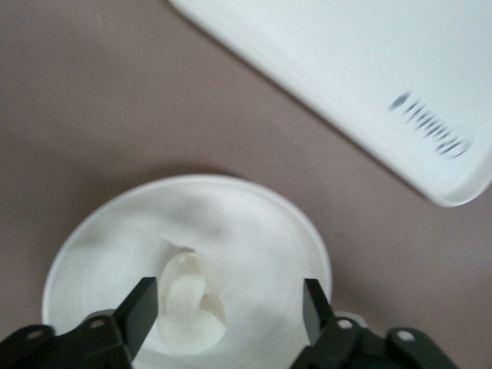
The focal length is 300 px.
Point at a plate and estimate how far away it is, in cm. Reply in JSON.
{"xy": [255, 242], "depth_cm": 21.5}
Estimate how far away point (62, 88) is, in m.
0.168
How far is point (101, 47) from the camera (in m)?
0.166
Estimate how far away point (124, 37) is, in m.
0.167
